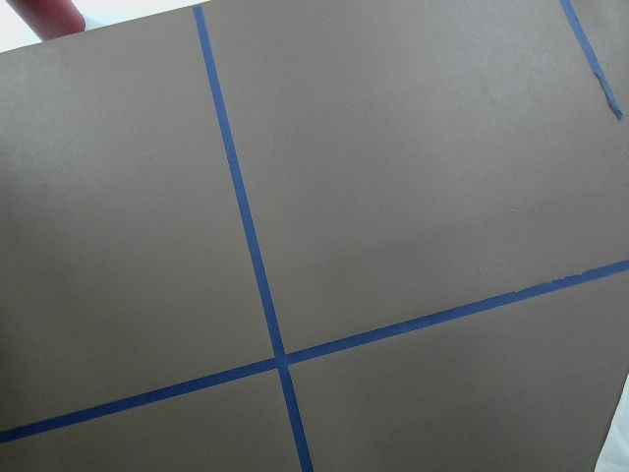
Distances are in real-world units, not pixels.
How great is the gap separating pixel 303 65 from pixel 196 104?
123mm

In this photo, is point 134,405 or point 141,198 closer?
point 134,405

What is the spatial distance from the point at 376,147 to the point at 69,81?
13.49 inches

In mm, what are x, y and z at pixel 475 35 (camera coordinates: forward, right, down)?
(502, 176, -223)

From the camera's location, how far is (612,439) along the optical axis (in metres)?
0.408

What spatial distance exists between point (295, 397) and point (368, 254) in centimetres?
15.1

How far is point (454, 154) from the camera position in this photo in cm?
47.1

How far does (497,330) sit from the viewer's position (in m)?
0.431

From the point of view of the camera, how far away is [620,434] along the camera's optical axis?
0.409 meters

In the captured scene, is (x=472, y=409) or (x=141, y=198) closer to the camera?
(x=472, y=409)

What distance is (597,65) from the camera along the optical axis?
19.34 inches

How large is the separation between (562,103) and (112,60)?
0.488 meters

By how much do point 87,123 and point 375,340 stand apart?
375 millimetres

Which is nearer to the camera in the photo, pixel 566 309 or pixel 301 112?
pixel 566 309

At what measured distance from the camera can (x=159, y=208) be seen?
0.463 metres

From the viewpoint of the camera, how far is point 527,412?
1.359ft

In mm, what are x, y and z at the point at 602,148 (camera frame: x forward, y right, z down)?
(470, 297, -92)

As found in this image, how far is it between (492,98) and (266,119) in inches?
9.47

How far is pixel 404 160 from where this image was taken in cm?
47.1

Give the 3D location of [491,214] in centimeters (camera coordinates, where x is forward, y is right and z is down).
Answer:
(45.6, 17.6, -2.4)

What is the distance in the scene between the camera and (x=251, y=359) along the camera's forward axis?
1.407 ft
